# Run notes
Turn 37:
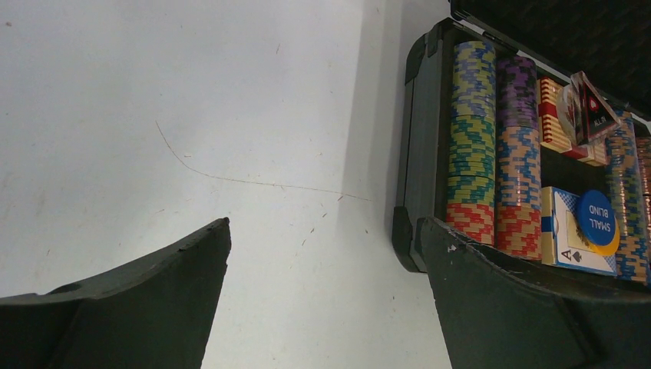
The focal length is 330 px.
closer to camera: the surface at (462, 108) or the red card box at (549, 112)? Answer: surface at (462, 108)
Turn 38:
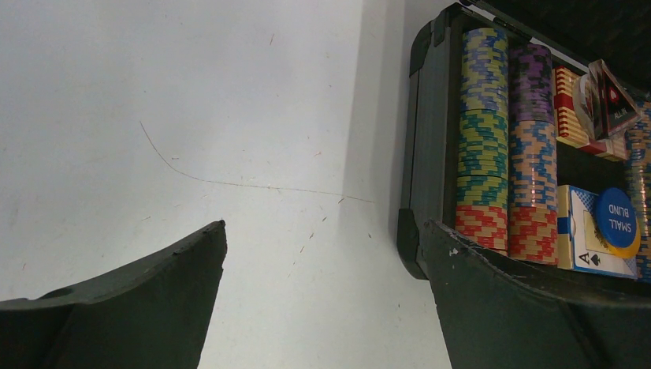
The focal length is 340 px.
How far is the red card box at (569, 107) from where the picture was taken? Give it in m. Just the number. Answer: 0.284
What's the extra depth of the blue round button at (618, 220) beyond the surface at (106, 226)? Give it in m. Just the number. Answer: 0.084
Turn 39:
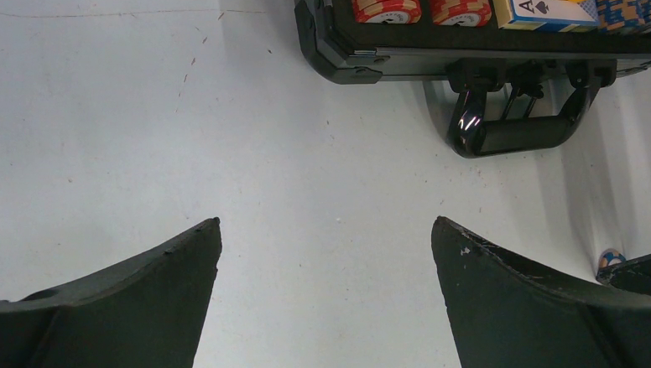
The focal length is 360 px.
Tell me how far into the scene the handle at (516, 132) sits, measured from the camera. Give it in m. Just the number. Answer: 0.266
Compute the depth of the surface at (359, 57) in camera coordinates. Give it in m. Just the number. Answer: 0.195
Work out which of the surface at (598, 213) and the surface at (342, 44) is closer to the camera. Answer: surface at (342, 44)
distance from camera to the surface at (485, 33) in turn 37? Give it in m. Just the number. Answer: 0.279
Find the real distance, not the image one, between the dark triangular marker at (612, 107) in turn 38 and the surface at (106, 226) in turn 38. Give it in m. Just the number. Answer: 0.387
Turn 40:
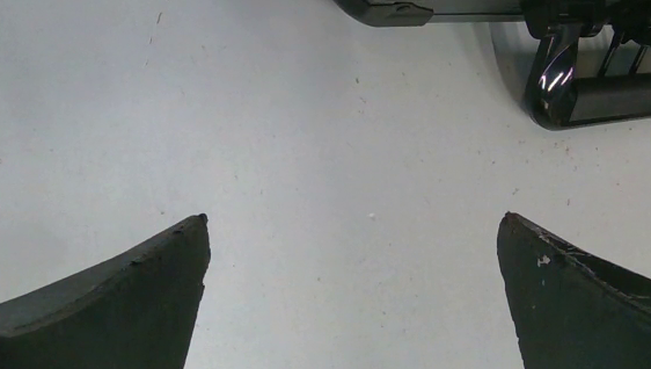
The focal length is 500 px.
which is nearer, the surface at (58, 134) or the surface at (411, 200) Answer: surface at (58, 134)
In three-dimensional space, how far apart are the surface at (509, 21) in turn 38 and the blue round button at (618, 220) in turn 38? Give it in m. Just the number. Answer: 0.182
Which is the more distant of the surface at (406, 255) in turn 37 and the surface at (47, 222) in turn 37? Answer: surface at (406, 255) in turn 37
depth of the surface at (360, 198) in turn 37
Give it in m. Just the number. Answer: 0.267
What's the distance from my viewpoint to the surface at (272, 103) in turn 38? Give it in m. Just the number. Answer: 0.238
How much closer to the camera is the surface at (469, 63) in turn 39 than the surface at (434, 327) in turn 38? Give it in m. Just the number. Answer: 0.040
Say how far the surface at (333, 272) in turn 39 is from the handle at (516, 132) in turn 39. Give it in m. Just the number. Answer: 0.171
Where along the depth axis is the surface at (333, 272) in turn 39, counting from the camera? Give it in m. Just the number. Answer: 0.225
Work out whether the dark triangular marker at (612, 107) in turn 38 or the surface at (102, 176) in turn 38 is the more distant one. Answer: dark triangular marker at (612, 107) in turn 38
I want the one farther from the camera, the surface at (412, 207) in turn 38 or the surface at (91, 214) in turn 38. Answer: surface at (412, 207) in turn 38
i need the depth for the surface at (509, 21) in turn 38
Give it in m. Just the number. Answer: 0.260
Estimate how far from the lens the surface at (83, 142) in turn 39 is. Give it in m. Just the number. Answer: 0.184
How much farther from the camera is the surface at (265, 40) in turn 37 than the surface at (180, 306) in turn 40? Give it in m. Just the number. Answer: 0.127
